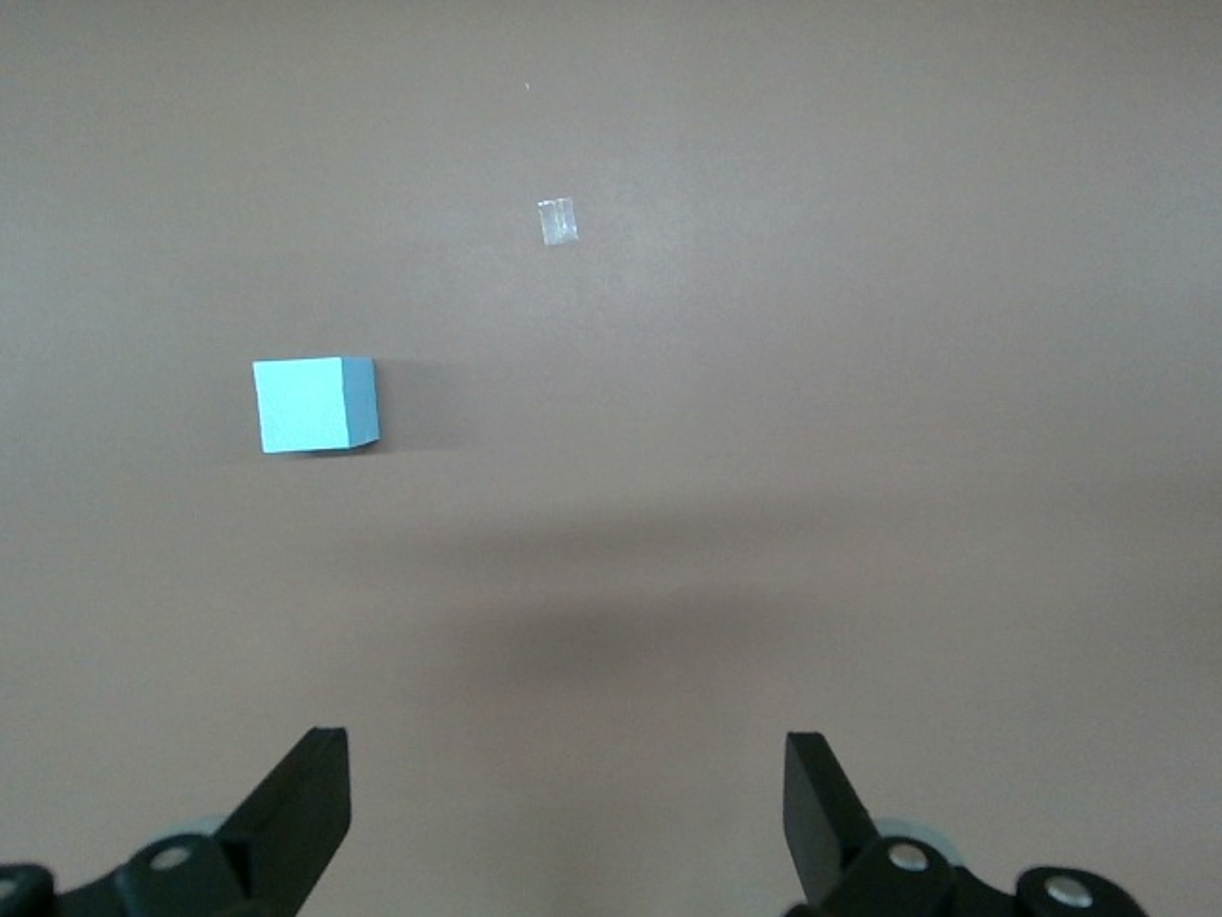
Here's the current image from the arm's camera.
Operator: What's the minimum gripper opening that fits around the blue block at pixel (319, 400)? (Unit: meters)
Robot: Roughly 0.077 meters
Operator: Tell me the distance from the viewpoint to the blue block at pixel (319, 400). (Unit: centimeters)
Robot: Roughly 48.4 centimeters
